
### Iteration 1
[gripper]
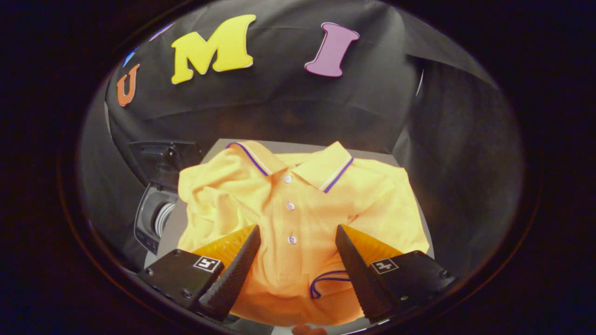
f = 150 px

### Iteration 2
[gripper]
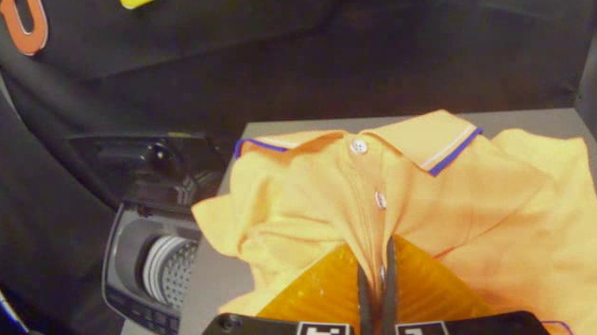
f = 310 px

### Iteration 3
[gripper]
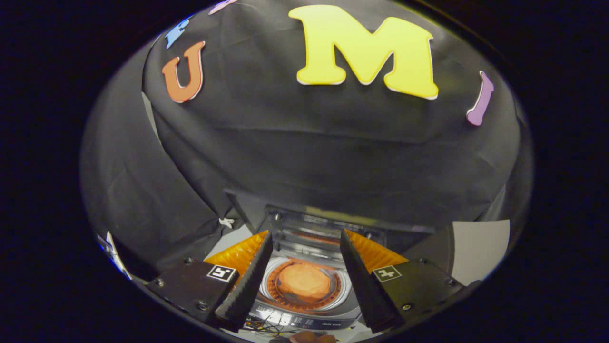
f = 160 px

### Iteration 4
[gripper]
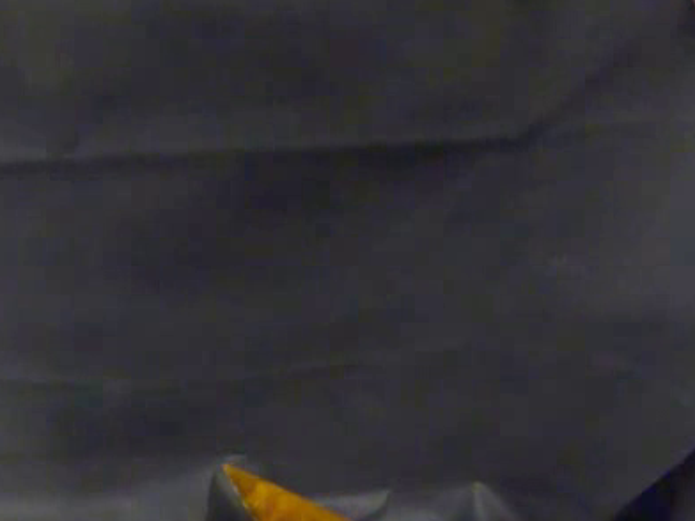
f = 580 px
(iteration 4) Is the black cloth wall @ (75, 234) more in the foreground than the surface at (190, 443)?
yes
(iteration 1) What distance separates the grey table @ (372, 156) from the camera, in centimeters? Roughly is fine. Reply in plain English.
Estimated at 30 cm.
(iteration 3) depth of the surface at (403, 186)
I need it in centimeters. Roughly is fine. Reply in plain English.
Depth: 58 cm.
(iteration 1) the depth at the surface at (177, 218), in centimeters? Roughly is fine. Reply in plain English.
Estimated at 15 cm.
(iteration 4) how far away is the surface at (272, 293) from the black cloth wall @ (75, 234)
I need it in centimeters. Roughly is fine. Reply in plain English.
Approximately 17 cm.
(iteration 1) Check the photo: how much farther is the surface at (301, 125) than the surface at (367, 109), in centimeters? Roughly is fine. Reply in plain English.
It's 11 cm deeper.
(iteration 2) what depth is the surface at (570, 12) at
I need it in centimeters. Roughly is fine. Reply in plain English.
About 33 cm.
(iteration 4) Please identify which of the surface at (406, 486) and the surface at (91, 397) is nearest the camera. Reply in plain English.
The closer one is the surface at (91, 397).
